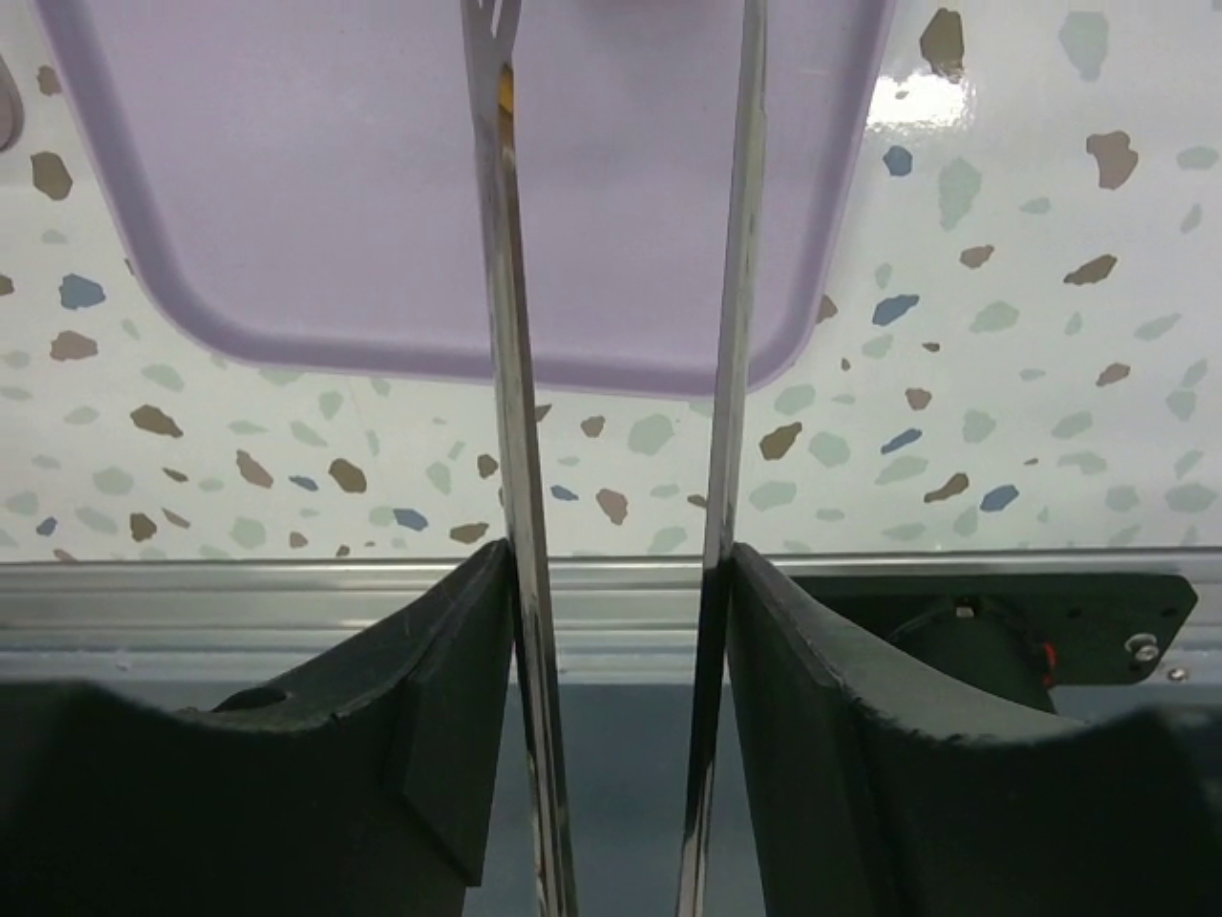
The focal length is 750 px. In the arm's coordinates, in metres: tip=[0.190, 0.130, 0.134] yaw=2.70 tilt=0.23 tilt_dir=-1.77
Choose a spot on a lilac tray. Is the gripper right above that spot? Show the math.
Lilac tray: at (281, 153)
Going straight down, the gripper lands at: (644, 292)
Offset right in the picture ~ -0.111 m
Offset up in the picture ~ 0.044 m
Picture right, in the arm's axes = (cos(yaw), sin(yaw)) = (cos(2.70), sin(2.70)) = (-0.904, 0.427)
Picture up, in the arm's axes = (-sin(yaw), cos(yaw)) = (-0.427, -0.904)
Move = offset right * picture right + offset up * picture up = -0.111 * (-0.904, 0.427) + 0.044 * (-0.427, -0.904) = (0.082, -0.087) m
Target = tip + move = (0.190, 0.130) + (0.082, -0.087) = (0.272, 0.043) m
Distance to move = sqrt(0.082**2 + (-0.087)**2) = 0.120 m
Lined up (within 0.02 m)? 0.120 >= 0.02, so no
